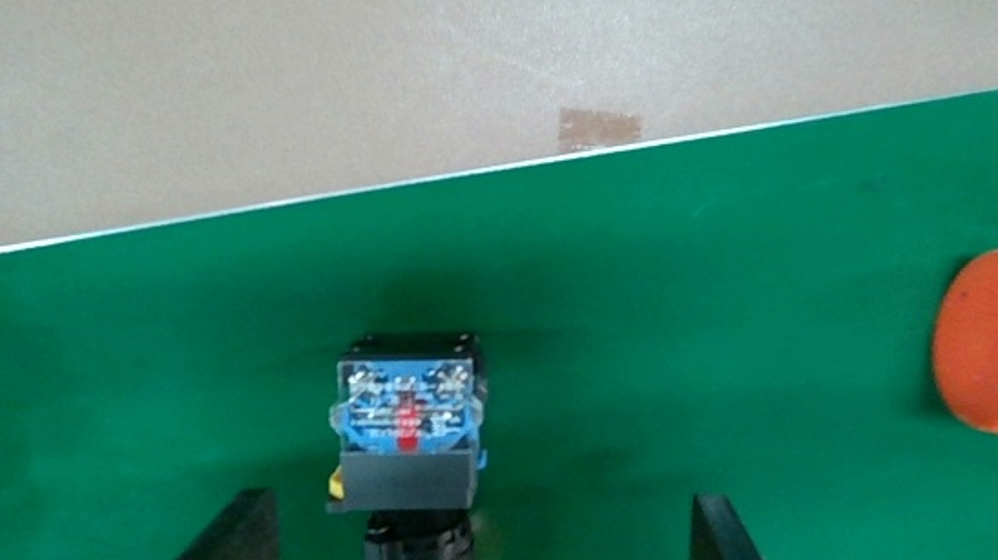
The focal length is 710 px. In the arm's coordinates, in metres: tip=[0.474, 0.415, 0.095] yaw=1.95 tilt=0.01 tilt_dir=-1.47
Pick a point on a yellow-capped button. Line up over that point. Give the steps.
Yellow-capped button: at (409, 455)
Spot straight below the gripper: (498, 460)
Offset right in the image ≈ -0.016 m
Offset up in the image ≈ 0.020 m
Image right, in the arm's axes = (cos(yaw), sin(yaw)) = (cos(1.95), sin(1.95)) = (-0.370, 0.929)
Image up, in the arm's axes = (-sin(yaw), cos(yaw)) = (-0.929, -0.370)
Move = offset right × image right + offset up × image up = -0.016 × (-0.370, 0.929) + 0.020 × (-0.929, -0.370) = (-0.013, -0.022) m
Goal = tip + move = (0.474, 0.415) + (-0.013, -0.022) = (0.461, 0.393) m
Distance to move = √((-0.013)² + (-0.022)²) = 0.026 m
Lined up before the move (within 0.02 m)? 0.026 ≥ 0.02, so no
